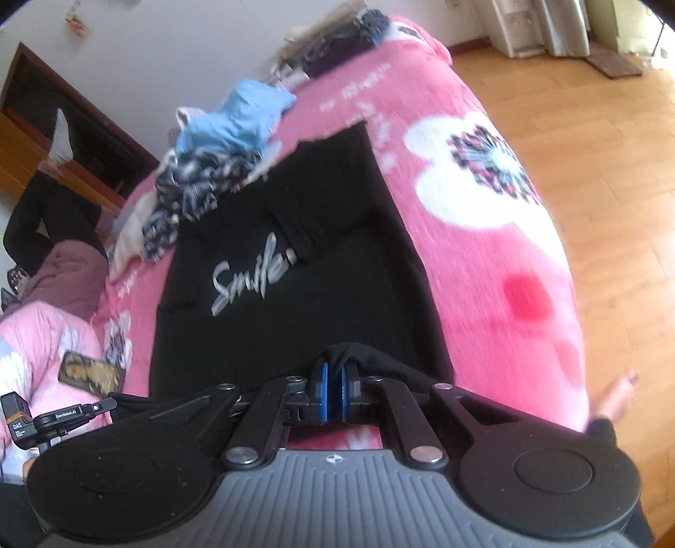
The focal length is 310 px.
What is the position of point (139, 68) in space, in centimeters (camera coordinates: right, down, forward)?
(-117.2, -132.8, 124.6)

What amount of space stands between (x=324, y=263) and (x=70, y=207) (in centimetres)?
107.1

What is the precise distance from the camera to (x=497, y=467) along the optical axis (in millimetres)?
49

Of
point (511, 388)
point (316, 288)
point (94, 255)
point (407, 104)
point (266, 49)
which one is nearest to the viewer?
point (511, 388)

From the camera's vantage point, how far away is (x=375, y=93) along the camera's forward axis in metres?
0.462

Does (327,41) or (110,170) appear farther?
(110,170)

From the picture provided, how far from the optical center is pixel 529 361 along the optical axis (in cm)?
20.7

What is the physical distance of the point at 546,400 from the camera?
19.2cm

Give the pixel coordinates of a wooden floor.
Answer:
(612, 127)

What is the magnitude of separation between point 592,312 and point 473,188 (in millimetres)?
541

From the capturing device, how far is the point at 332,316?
303 millimetres

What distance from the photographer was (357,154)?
15.36 inches

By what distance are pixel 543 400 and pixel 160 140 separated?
2315 mm

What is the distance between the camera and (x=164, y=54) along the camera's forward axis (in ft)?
3.967

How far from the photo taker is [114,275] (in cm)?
72.8

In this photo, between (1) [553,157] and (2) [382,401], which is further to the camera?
(1) [553,157]

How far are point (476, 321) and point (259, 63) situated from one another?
1.776 meters

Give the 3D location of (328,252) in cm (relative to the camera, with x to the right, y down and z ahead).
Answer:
(-0.8, -4.2, 34.3)
